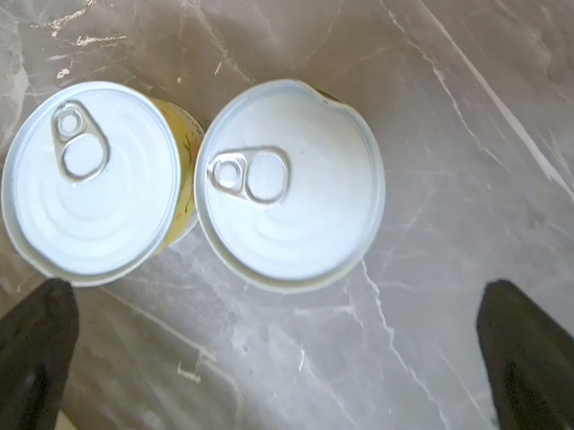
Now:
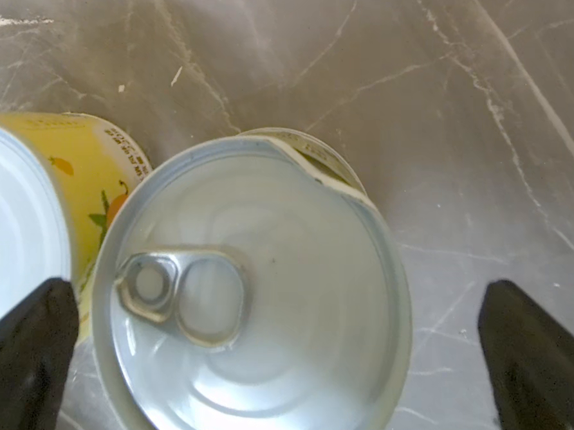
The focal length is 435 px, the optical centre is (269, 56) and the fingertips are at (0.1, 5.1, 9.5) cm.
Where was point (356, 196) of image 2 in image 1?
[347, 109]
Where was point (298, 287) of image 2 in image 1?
[318, 165]
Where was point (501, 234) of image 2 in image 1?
[449, 156]
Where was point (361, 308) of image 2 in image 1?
[355, 173]
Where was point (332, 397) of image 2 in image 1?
[342, 228]
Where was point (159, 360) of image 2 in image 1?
[237, 218]
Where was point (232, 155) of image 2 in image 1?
[272, 93]
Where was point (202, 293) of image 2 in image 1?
[260, 176]
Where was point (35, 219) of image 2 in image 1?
[153, 143]
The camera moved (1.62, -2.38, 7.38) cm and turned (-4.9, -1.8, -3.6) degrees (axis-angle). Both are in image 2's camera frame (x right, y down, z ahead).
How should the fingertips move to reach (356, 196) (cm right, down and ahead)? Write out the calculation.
Same point in image 1: (347, 109)
Lens distortion: small
Corrected for the turn = (347, 109) rotated by (4.9, 1.8, 3.6) degrees = (358, 77)
Parallax in y = 77 - 196 = -119 px
Pixels from centre = 77 - 56 = 21 px
Depth = (focal length · move down - pixels from centre · move ahead) / parallax = (435 · (-2.38) - 21 · 7.38) / (-119) = (-1035.3 - 154.98) / (-119) = -1190.28 / (-119) = 10.0 cm
Right of the camera ≈ 2.0 cm
Down from the camera ≈ 3.0 cm
Offset = (right, down, depth) - fingertips = (2.0, 3.0, 10.0) - (0.1, 5.1, 9.5) = (1.9, -2.1, 0.5) cm
Would the fingertips close on that exact spot? maybe
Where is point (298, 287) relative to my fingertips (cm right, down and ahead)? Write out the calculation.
Same point in image 1: (318, 165)
Lens distortion: small
Corrected for the turn = (318, 165) rotated by (4.9, 1.8, 3.6) degrees = (325, 130)
Parallax in y = 130 - 287 = -157 px
Pixels from centre = 130 - 56 = 74 px
Depth = (focal length · move down - pixels from centre · move ahead) / parallax = (435 · (-2.38) - 74 · 7.38) / (-157) = (-1035.3 - 546.12) / (-157) = -1581.42 / (-157) = 10.1 cm
Right of the camera ≈ 0.7 cm
Down from the camera ≈ 5.0 cm
Offset = (right, down, depth) - fingertips = (0.7, 5.0, 10.1) - (0.1, 5.1, 9.5) = (0.6, -0.1, 0.6) cm
Would the fingertips close on that exact spot? maybe
